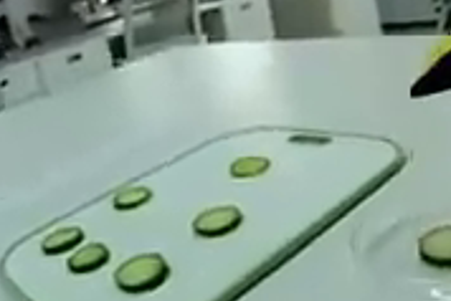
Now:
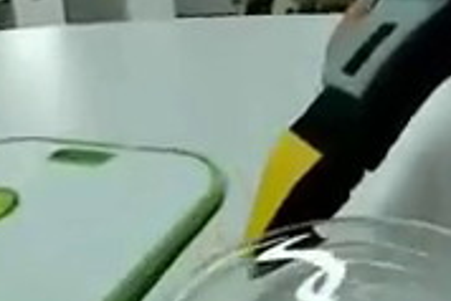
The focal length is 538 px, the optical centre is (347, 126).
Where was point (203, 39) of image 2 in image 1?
[410, 52]
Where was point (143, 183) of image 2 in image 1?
[352, 154]
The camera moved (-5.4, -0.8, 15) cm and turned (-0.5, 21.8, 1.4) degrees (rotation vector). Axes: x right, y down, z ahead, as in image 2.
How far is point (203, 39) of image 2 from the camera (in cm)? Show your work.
Same point in image 1: (410, 52)
Lens distortion: small
With the camera's turn undone = (410, 52) rotated by (0.5, -21.8, -1.4) degrees = (200, 46)
Parallax in y = 46 - 39 = 7 px, too small to triangulate
Depth ~ 61.3 cm
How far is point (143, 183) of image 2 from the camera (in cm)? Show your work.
Same point in image 1: (352, 154)
Lens distortion: too large to triangulate
Depth ~ 25.2 cm
